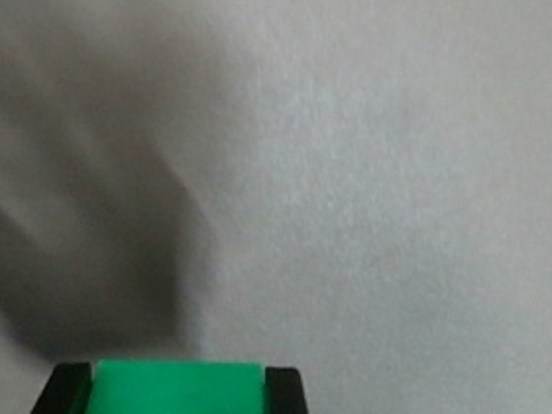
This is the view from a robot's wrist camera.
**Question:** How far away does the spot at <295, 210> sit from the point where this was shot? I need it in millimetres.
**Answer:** Somewhere near 188 millimetres.

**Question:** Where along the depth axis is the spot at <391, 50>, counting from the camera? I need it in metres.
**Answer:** 0.175 metres.

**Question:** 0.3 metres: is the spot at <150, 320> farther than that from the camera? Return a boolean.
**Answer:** false

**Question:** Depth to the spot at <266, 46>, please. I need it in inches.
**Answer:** About 6.6 inches.

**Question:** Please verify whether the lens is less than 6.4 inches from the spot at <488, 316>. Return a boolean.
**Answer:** false

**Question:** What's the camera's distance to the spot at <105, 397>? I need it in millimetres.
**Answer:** That's 142 millimetres.

